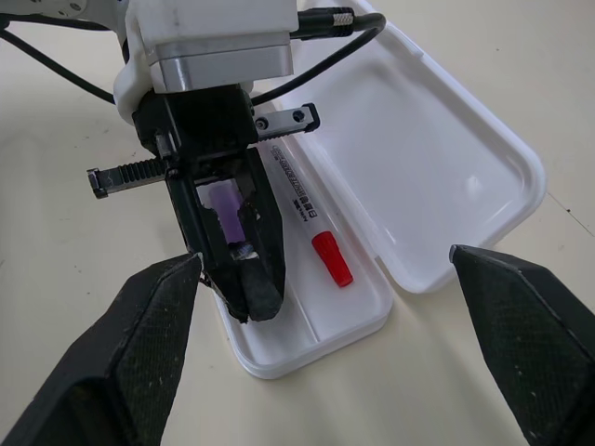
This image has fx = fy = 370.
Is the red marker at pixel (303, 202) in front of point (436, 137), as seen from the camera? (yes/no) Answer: no
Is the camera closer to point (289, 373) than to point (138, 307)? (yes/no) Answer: no
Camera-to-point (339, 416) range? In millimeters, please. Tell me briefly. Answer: It's about 174 mm away.
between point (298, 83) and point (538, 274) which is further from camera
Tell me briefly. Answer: Point (298, 83) is further away.
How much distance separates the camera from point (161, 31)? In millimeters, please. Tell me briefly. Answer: About 100 mm from the camera.
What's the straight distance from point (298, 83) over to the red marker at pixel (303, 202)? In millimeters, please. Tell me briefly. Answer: Roughly 72 mm.
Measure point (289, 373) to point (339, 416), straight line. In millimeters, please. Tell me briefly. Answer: They're about 31 mm apart.
